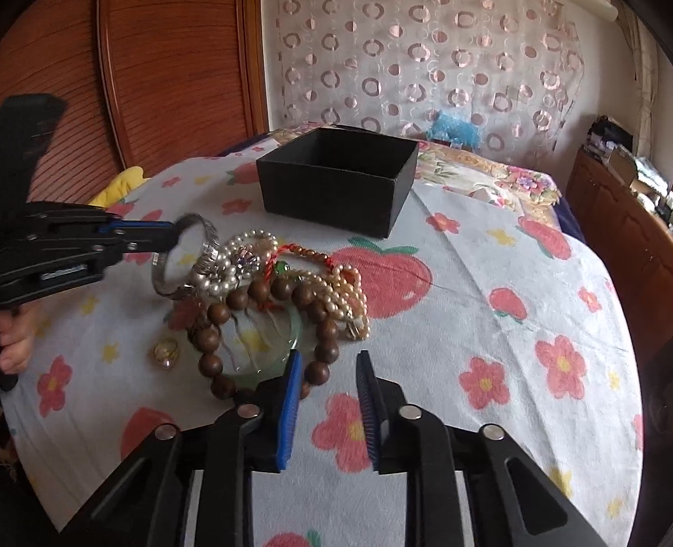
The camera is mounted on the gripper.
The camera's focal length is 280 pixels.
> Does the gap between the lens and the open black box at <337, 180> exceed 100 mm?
Yes
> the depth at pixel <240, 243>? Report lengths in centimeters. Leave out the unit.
23.2
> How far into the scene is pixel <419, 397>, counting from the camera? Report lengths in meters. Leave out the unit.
0.134
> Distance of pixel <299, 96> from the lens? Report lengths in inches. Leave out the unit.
74.0
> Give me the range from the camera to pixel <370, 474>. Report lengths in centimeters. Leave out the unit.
10.5
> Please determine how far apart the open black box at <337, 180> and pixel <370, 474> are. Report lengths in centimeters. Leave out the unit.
20.1
